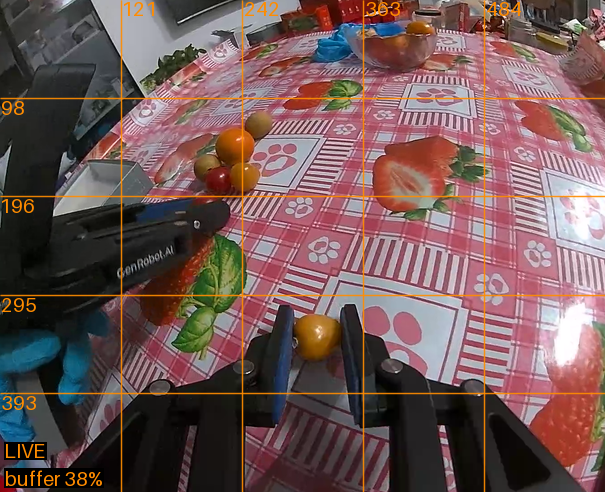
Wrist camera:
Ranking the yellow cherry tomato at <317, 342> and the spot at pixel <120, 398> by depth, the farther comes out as the spot at pixel <120, 398>.
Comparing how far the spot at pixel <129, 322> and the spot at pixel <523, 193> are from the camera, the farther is the spot at pixel <129, 322>.
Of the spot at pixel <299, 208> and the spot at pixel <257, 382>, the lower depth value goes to the spot at pixel <257, 382>.
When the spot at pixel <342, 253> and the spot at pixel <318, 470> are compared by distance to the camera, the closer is the spot at pixel <318, 470>.
